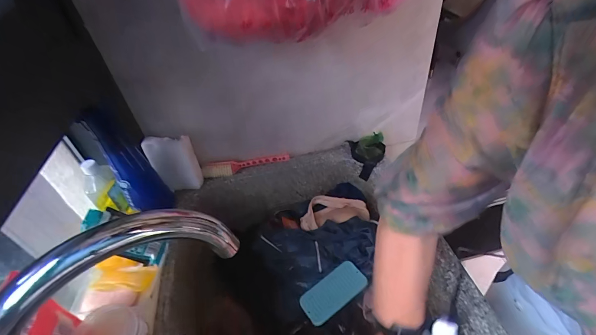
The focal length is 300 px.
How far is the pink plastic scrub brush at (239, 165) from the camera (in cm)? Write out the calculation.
Edge pixels: (201, 170), (289, 159)
Actual size parallel to the image plane ≈ 22.1 cm
Apparent size = √((289 - 201)² + (170 - 159)²) = 89 px
Distance from the camera = focal length · actual size / apparent size = 300 · 22.1 / 89 = 74.5 cm
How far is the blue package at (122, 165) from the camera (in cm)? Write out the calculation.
Edge pixels: (87, 108), (166, 209)
Actual size parallel to the image plane ≈ 26.4 cm
Apparent size = √((166 - 87)² + (209 - 108)²) = 128 px
Distance from the camera = focal length · actual size / apparent size = 300 · 26.4 / 128 = 61.9 cm
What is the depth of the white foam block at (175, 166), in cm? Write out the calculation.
Edge pixels: (143, 139), (199, 188)
Actual size parallel to the image plane ≈ 16.8 cm
Apparent size = √((199 - 143)² + (188 - 139)²) = 74 px
Distance from the camera = focal length · actual size / apparent size = 300 · 16.8 / 74 = 68.1 cm
